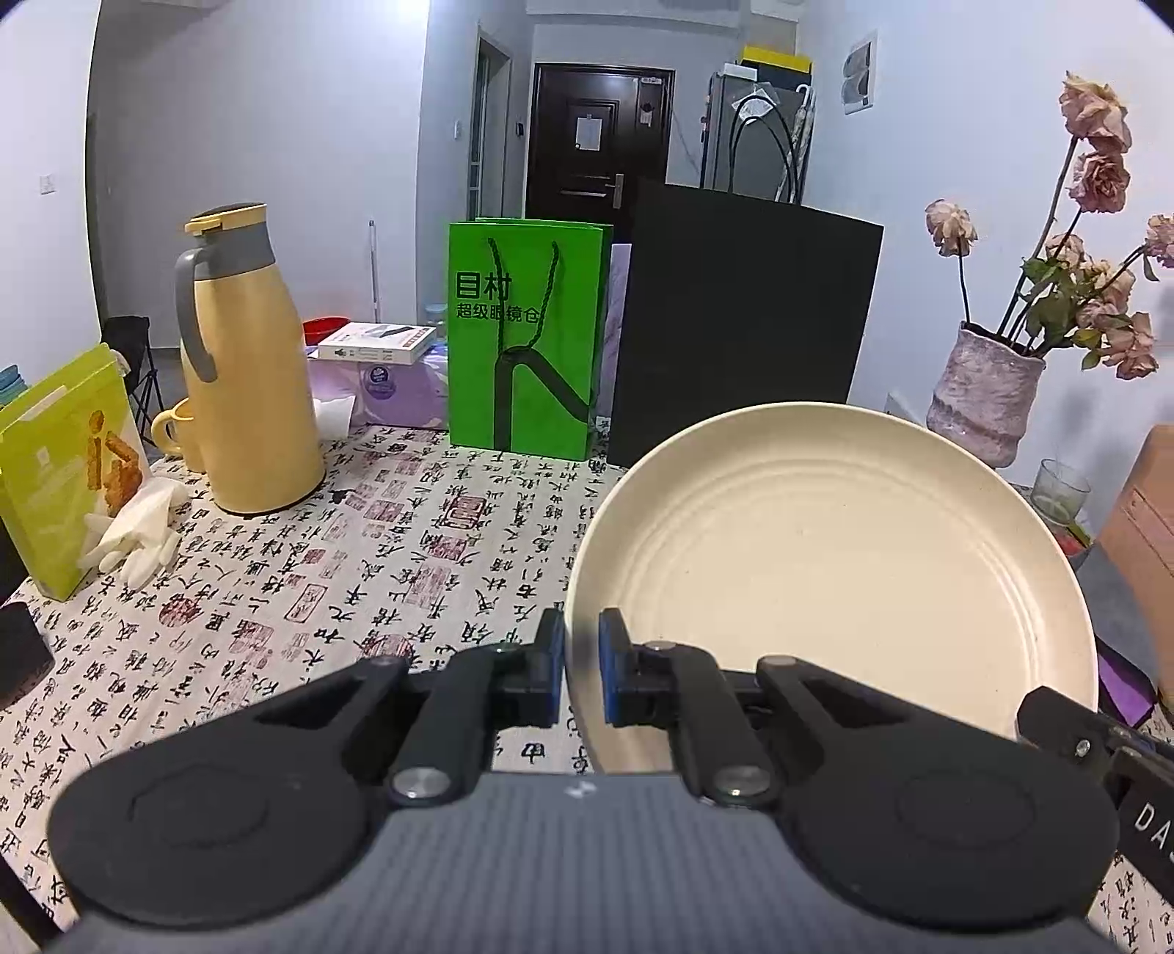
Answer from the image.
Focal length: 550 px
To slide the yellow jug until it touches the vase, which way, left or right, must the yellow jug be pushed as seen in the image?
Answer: right
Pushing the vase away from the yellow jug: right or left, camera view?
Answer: right
